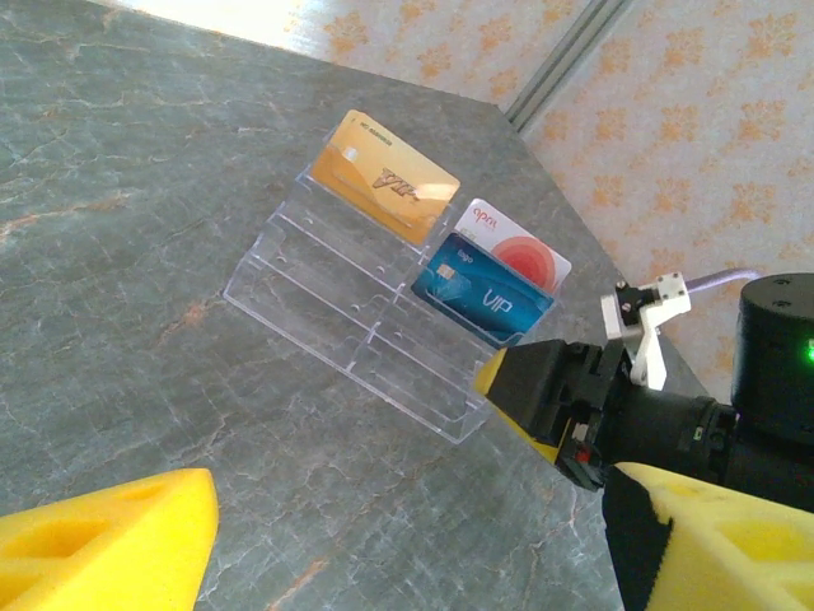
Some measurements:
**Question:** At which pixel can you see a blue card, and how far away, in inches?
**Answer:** (483, 295), 14.1 in

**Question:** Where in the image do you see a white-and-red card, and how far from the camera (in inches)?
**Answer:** (515, 243), 14.3 in

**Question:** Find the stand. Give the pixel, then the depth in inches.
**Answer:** (344, 306), 15.1 in

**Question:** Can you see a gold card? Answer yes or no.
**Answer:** Yes.

